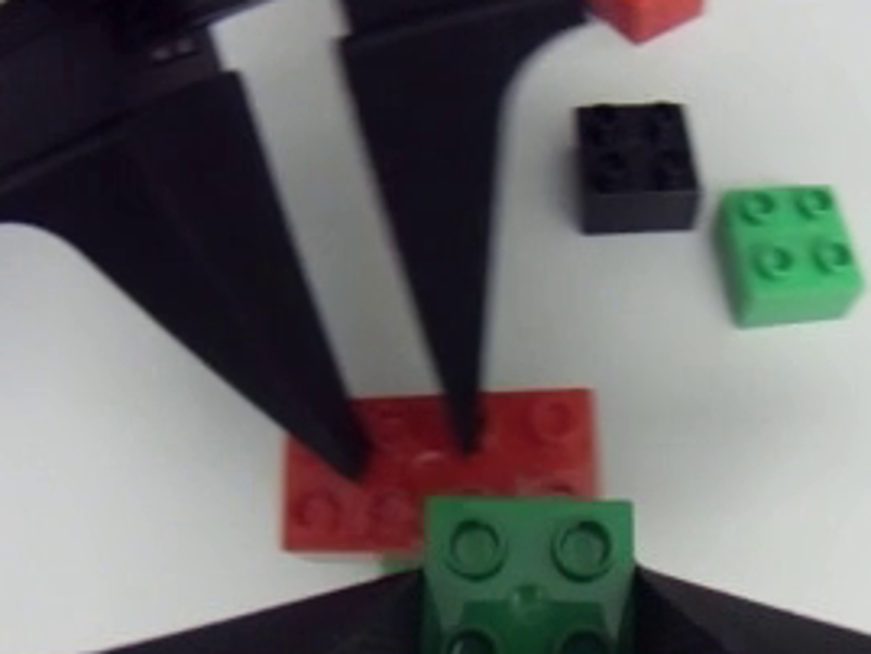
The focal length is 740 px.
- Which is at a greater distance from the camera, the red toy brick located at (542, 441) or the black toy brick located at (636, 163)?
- the black toy brick
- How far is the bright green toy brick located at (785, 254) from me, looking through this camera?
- 6.7 inches
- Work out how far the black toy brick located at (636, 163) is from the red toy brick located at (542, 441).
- 3.4 inches
